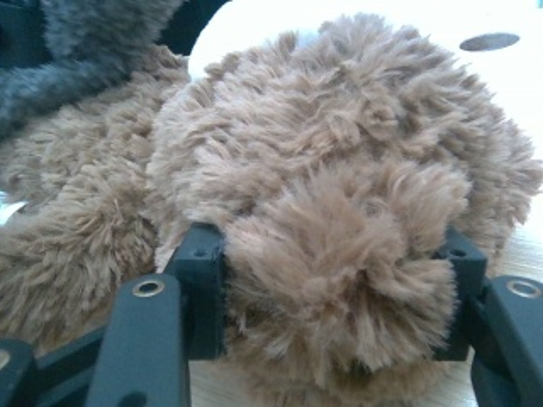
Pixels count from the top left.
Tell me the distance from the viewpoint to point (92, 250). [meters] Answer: 0.114 m
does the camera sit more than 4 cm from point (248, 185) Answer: yes
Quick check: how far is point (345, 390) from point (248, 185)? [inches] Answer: 1.9 in
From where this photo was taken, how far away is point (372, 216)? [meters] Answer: 0.076 m
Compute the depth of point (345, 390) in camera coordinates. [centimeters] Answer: 7.9 cm
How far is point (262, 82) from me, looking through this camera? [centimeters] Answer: 9.5 cm
